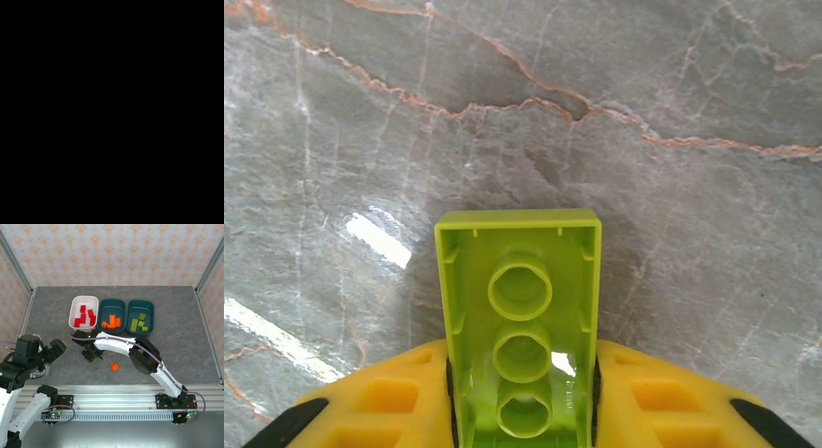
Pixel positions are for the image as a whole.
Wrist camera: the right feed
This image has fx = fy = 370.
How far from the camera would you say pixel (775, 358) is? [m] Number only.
0.093
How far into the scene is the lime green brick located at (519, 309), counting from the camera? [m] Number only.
0.078
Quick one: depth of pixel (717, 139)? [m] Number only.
0.077
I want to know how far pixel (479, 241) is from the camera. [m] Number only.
0.078
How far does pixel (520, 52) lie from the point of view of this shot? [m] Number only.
0.073
